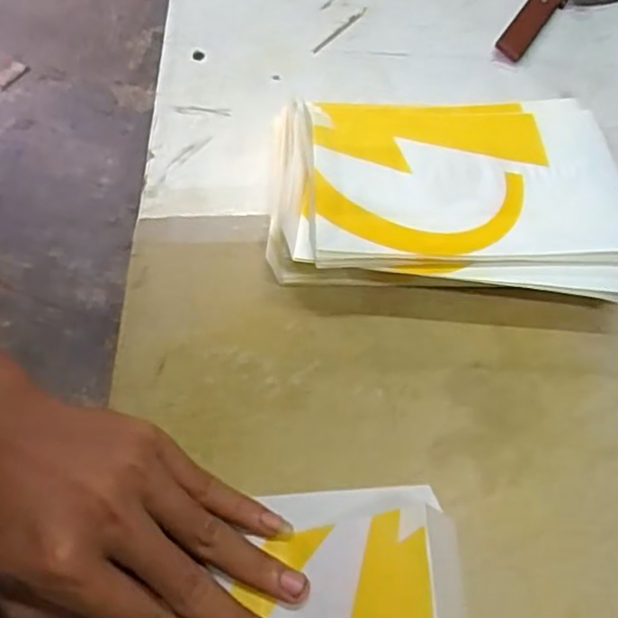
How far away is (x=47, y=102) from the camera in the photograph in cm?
145.9

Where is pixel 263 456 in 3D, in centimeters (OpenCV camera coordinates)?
(-2.2, 7.2, 33.1)

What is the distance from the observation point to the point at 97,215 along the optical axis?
129.4cm

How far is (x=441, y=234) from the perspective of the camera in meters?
0.34

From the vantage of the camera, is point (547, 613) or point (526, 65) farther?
point (526, 65)

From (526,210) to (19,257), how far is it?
113.5 centimetres

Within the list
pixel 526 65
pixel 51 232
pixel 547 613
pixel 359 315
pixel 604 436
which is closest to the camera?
pixel 547 613

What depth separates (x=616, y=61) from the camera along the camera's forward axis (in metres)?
0.46

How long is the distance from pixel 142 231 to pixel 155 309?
0.06 meters

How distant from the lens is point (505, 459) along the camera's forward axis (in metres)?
0.33

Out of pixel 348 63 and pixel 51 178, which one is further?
pixel 51 178

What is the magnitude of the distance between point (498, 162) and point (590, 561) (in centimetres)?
21.1

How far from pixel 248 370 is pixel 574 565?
181 millimetres

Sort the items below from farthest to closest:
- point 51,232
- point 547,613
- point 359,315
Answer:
point 51,232 > point 359,315 > point 547,613

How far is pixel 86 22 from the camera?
5.305ft

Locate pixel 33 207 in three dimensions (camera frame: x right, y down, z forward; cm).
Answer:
(-54.1, -20.2, 132.2)

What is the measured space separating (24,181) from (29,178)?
0.033 ft

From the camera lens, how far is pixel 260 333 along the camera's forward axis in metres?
0.36

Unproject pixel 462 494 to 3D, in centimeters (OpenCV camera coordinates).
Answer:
(7.4, 8.8, 32.0)

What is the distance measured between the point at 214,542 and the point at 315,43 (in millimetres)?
354

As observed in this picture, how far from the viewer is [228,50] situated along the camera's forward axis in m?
0.48

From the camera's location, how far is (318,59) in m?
0.47

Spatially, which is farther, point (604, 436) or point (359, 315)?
point (359, 315)
